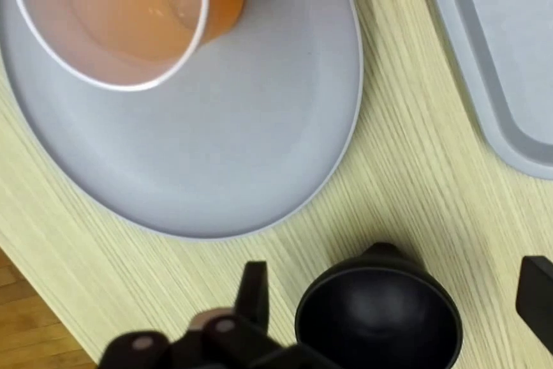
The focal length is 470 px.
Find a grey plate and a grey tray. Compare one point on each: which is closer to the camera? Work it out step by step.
Grey plate: pixel (250, 159), depth ~ 35.8 cm
Grey tray: pixel (499, 128), depth ~ 30.4 cm
Comparison: 30.4 < 35.8
Closer: grey tray
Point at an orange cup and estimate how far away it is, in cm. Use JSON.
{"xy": [130, 38], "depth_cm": 25.4}
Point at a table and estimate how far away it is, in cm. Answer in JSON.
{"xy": [111, 274], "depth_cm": 43.7}
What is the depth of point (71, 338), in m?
1.51
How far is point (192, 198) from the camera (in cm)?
38.0
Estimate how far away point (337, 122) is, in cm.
33.1
